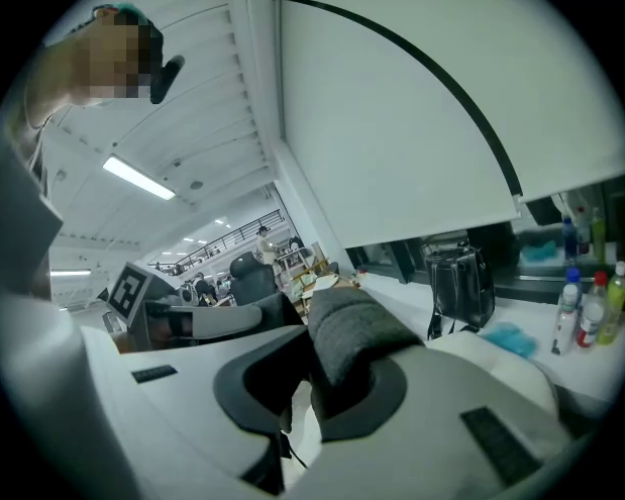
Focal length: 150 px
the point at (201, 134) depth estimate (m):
1.4
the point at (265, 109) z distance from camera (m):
1.3
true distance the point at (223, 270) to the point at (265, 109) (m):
4.7
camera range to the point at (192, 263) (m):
4.6
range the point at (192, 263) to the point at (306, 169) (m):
5.3
